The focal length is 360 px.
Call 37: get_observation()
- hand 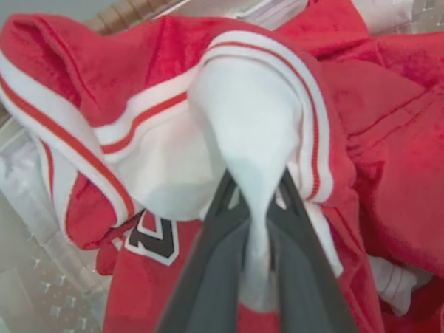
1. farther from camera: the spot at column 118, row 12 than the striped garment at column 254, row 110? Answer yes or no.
Yes
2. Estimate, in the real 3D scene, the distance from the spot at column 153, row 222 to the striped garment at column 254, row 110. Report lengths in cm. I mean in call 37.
7.6
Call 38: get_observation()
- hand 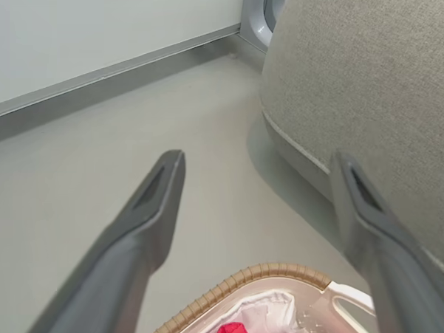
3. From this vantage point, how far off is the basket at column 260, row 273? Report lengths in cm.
29.4
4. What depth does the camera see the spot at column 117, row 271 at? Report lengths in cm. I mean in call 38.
7.2
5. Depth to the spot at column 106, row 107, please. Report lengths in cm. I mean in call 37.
12.8
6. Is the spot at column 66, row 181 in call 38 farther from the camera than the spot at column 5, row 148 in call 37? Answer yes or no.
Yes
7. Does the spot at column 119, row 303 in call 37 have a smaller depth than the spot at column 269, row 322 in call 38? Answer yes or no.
Yes
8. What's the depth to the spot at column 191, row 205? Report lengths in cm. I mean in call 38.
50.4
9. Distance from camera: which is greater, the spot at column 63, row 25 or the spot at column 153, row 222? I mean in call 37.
spot at column 153, row 222
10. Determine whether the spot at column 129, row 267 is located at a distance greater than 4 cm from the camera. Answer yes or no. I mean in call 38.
Yes
